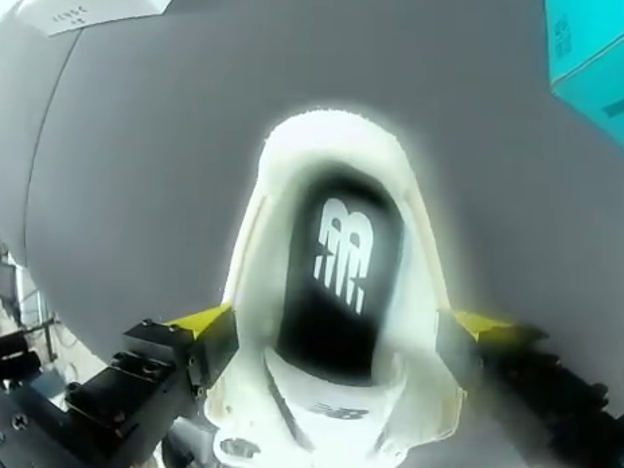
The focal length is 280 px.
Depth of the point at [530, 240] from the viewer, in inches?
That's 6.6 in.

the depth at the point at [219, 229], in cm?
Roughly 20.4 cm from the viewpoint.

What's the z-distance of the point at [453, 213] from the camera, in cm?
Roughly 17.7 cm.

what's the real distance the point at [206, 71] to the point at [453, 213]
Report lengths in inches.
Just about 8.8 in.

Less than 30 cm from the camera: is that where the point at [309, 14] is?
Yes.

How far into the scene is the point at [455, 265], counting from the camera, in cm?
I'd say 18.0 cm.

